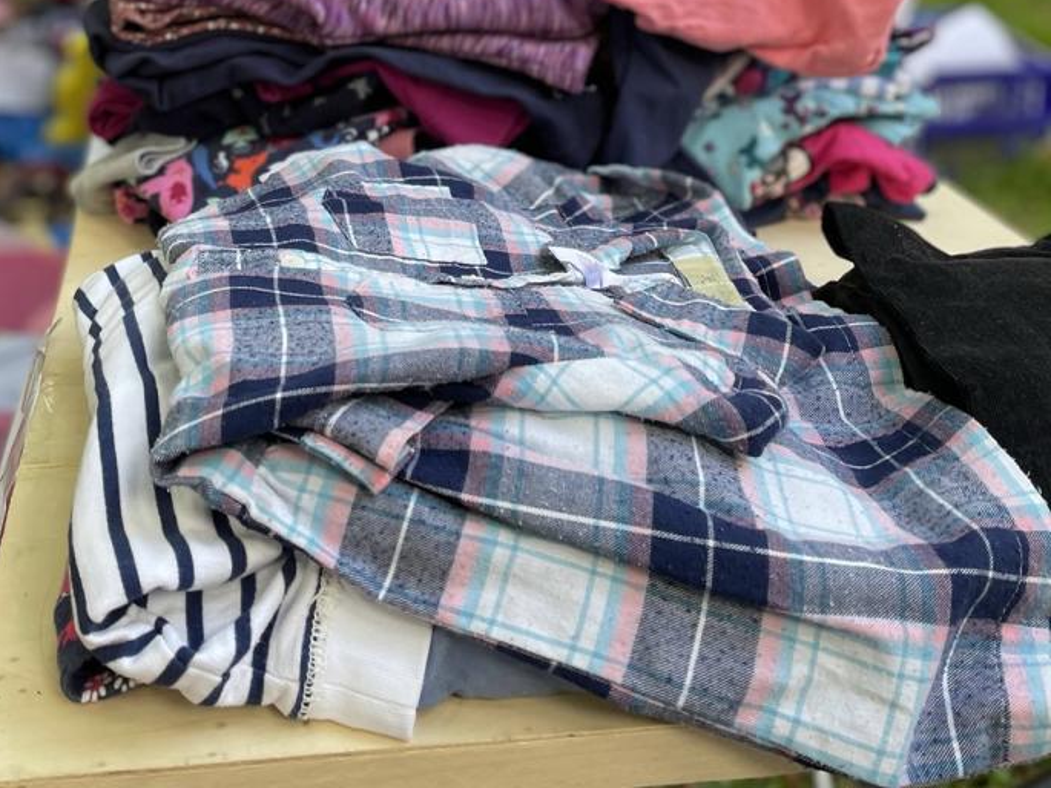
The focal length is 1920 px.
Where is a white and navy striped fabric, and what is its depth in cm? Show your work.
Pixel: (206, 561)
Edges: (77, 295), (399, 736)
Span in the image = sqrt((399 - 77)^2 + (736 - 295)^2) = 546 px
True span ≈ 24.8 cm
Depth = focal length * true span / span in the image = 1920 * 24.8 / 546 = 87.2 cm
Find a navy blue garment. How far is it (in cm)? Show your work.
Pixel: (306, 63)
Edges: (89, 45), (600, 114)
Span in the image = sqrt((600 - 89)^2 + (114 - 45)^2) = 516 px
True span ≈ 30.4 cm
Depth = focal length * true span / span in the image = 1920 * 30.4 / 516 = 113.1 cm
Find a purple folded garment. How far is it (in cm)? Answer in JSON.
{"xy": [387, 11], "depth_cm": 113.6}
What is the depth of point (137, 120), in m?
1.156
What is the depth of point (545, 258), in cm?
100.8
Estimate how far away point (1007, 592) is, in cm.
87.6
